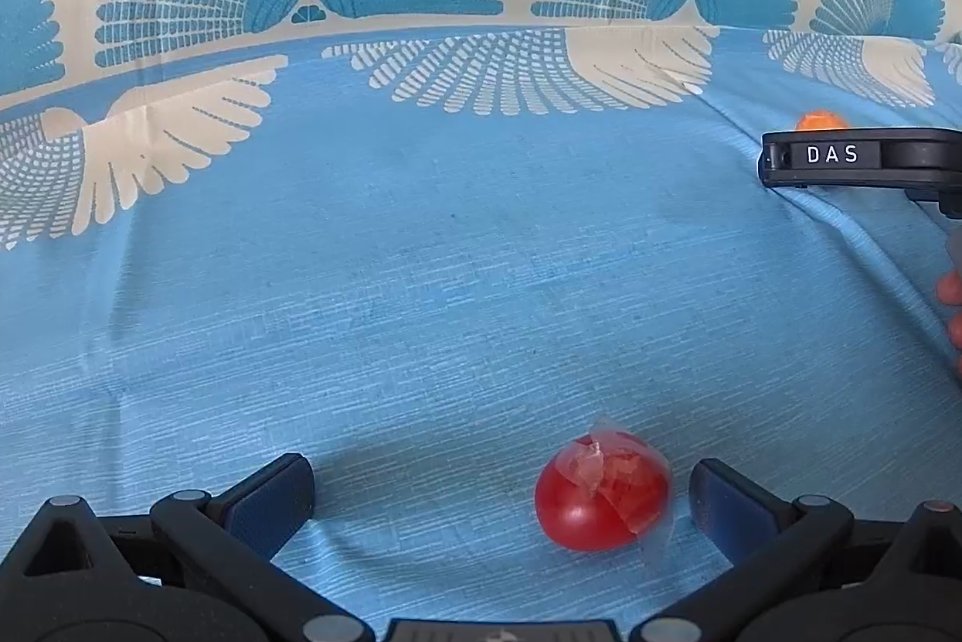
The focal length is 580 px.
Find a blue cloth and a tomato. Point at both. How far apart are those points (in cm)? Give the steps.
Blue cloth: pixel (413, 298), depth ≈ 19.5 cm
Tomato: pixel (601, 490), depth ≈ 12.5 cm
Difference in the image plane ≈ 7.1 cm
Depth difference = 19.5 − 12.5 = 7.0 cm
Straight-line distance = √(difference in the image plane² + depth difference²) = √(7.1² + 7.0²) = 10.0 cm
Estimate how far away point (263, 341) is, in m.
0.18
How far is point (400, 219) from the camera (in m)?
0.22
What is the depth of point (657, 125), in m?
0.29
